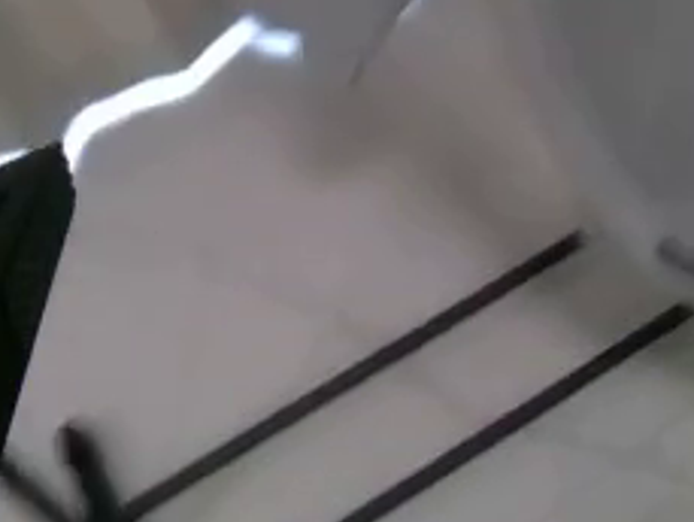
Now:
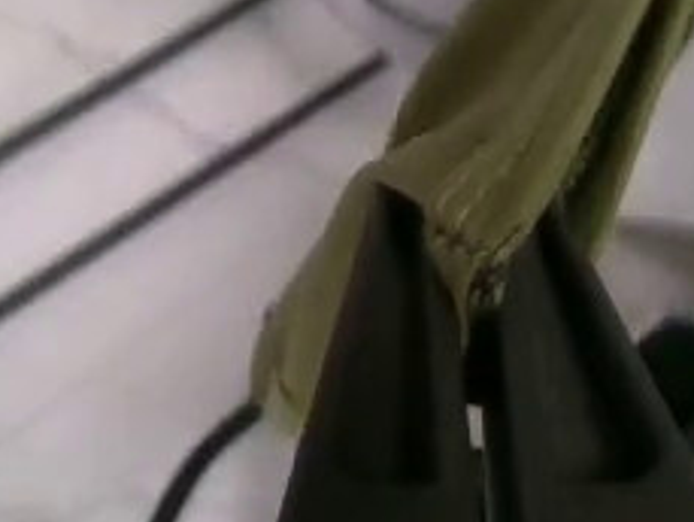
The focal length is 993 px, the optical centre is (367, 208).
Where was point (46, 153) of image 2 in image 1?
[322, 425]
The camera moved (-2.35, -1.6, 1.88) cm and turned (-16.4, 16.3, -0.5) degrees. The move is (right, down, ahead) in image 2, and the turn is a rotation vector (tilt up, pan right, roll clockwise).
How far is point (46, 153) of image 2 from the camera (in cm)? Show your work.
Match in image 1: (322, 425)
Lens distortion: small
With the camera's turn undone = (322, 425) rotated by (16.4, -16.3, 0.5) degrees = (29, 138)
Parallax in x = 29 - 46 = -17 px
Pixels from centre = 29 - 367 = -338 px
Depth = (focal length × move right - pixels from centre × move ahead) / parallax = (993 × (-2.35) - (-338) × 1.88) / (-17) = (-2333.55 - (-635.44)) / (-17) = -1698.11 / (-17) = 99.9 cm
